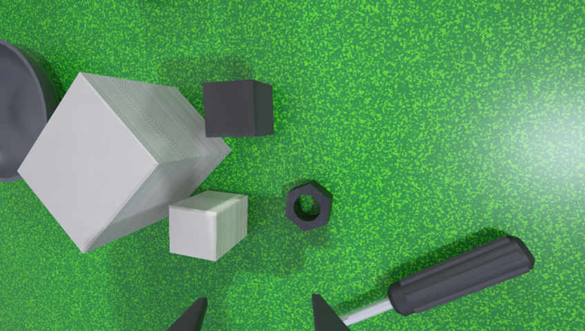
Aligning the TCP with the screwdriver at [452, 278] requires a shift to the right.
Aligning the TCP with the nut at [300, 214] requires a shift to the right.
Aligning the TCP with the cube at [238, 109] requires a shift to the left.
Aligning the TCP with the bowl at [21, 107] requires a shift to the left.
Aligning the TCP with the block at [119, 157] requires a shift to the left.
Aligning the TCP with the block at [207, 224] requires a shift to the left.
